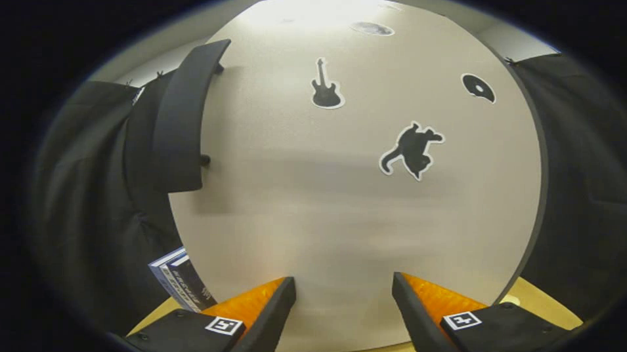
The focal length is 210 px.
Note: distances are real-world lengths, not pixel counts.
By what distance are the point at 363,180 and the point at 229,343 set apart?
13.1cm

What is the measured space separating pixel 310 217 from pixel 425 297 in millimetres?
95

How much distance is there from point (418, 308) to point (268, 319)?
0.254ft

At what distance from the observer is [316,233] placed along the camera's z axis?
0.14 meters

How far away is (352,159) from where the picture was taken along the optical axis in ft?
0.46

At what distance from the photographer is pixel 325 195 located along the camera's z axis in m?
0.14

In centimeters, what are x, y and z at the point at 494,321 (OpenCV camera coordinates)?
(7.2, 6.5, 4.2)

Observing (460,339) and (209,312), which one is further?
(209,312)

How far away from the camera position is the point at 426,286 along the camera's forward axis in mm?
105

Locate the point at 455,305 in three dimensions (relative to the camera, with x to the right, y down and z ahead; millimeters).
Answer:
(73, 75, 73)

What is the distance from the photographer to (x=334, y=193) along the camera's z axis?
142 mm

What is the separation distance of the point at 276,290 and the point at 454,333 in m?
0.11

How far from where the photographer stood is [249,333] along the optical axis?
0.209 ft

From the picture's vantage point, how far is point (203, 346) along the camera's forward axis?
1.78 inches

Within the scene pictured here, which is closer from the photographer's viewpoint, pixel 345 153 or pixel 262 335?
pixel 262 335

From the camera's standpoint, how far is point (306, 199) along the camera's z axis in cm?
14.3

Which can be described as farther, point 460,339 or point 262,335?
point 262,335

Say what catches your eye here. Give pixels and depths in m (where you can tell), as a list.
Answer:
- dark curved handle (184, 120)
- cat sticker (411, 150)
- round disc-like sticker (478, 87)
- guitar sticker (322, 87)
- cabinet door (349, 225): 0.145 m
